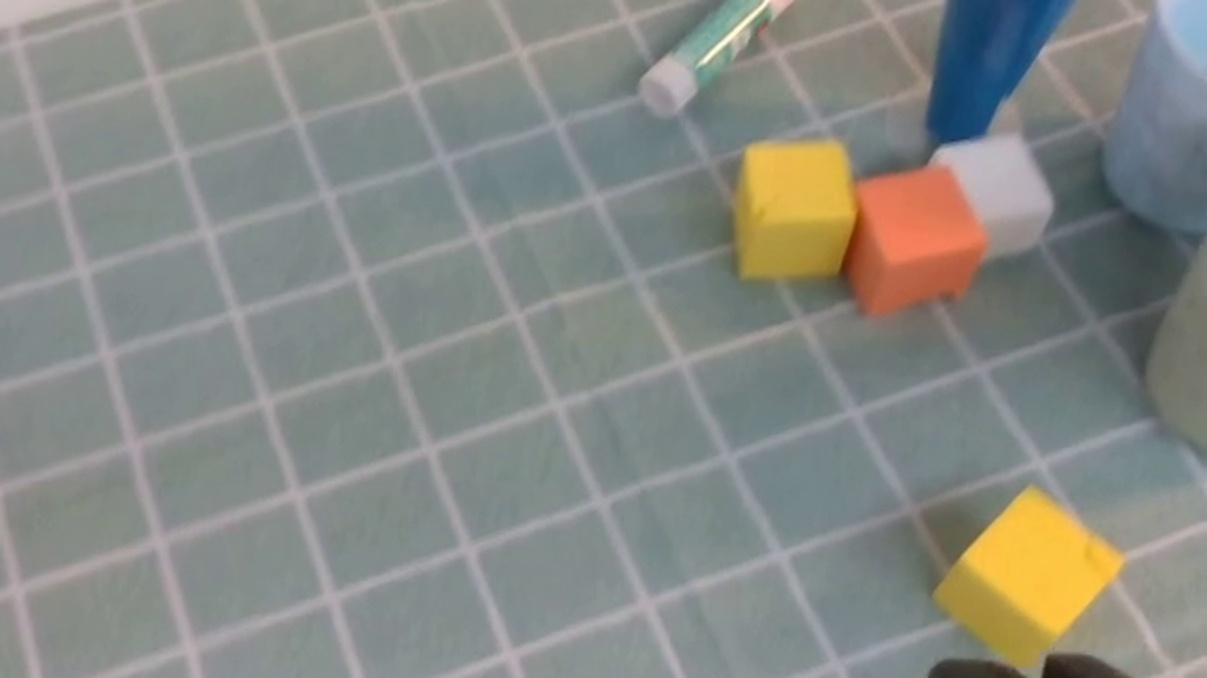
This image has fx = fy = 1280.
Q1. Width across the yellow block at 1032,573, please.
Options: 0.17 metres | 0.05 metres | 0.11 metres | 0.07 metres
A1. 0.05 metres

Q2. What's the camera's distance to the yellow block at 1032,573?
Options: 0.19 metres | 0.78 metres | 0.39 metres
A2. 0.39 metres

